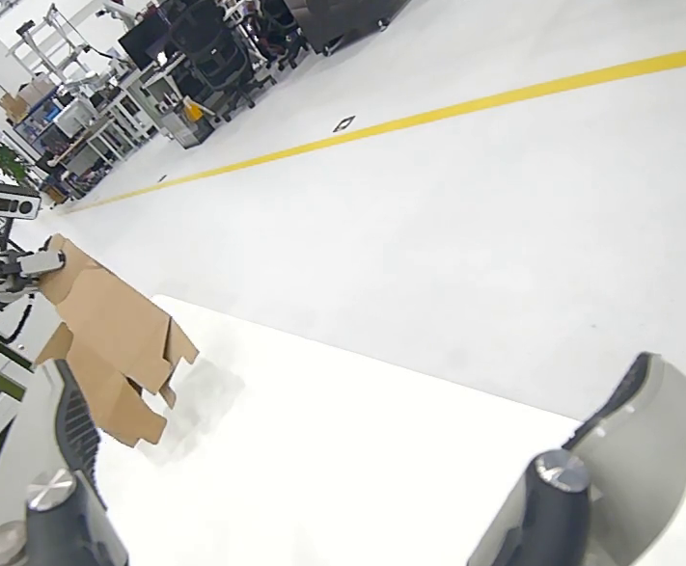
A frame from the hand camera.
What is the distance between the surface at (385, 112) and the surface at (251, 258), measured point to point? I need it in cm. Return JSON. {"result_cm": 108.5}
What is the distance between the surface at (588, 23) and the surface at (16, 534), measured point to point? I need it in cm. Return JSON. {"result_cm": 248.5}
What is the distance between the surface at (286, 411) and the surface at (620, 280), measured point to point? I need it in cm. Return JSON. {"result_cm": 95.1}
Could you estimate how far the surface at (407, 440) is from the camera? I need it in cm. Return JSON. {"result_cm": 35.1}
